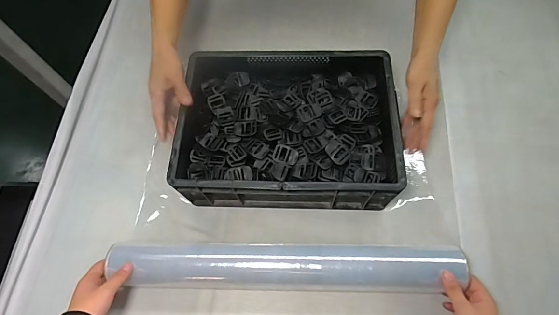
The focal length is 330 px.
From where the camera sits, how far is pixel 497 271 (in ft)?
1.677

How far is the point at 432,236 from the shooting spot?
0.522m

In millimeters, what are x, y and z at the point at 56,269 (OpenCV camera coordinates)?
(-364, 183, 546)

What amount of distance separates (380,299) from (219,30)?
2.015 feet

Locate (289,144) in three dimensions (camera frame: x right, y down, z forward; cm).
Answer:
(1.6, -2.0, 52.4)

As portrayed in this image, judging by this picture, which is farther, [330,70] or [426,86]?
[330,70]

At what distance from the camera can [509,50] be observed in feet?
2.220

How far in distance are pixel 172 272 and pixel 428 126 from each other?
16.89 inches

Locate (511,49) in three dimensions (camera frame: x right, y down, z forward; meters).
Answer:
(0.469, -0.218, 0.674)

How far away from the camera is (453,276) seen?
441 millimetres

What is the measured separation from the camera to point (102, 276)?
18.46 inches

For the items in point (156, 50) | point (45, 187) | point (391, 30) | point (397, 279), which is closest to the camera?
point (397, 279)

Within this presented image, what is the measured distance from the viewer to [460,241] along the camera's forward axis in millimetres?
530

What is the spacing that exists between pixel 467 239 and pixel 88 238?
63.1 centimetres

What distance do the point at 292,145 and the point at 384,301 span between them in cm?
26.9

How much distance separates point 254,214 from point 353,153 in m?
0.194

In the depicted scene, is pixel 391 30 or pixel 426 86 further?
pixel 391 30

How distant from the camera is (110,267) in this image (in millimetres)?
478

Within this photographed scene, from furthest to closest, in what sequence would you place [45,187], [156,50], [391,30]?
[391,30] > [45,187] > [156,50]

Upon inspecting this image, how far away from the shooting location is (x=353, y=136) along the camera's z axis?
20.75 inches

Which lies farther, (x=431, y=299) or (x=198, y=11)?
(x=198, y=11)

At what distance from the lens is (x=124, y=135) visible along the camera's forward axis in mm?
643

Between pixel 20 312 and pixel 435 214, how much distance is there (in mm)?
666
